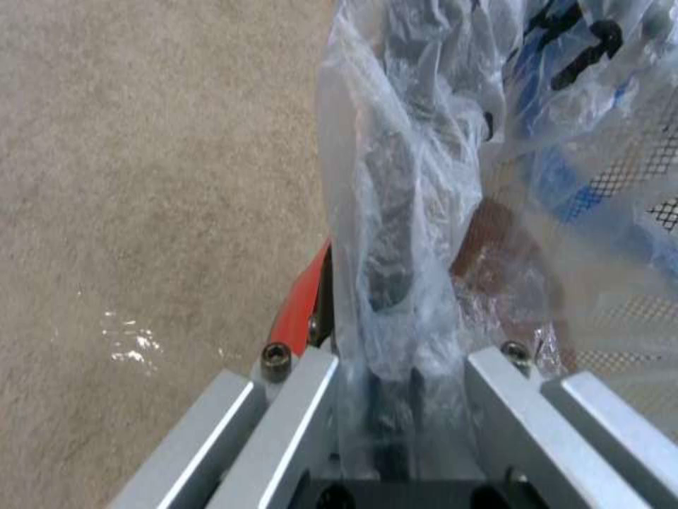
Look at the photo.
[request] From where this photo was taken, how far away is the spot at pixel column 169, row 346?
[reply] Roughly 36.2 cm.
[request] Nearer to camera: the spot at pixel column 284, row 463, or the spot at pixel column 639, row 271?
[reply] The spot at pixel column 284, row 463 sits closer.
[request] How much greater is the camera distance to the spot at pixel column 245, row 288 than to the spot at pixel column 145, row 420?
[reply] The gap is 8.8 cm.
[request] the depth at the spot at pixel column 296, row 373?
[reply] The camera is 8.2 cm from the spot at pixel column 296, row 373.
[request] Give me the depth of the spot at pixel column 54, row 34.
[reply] 44.1 cm from the camera.
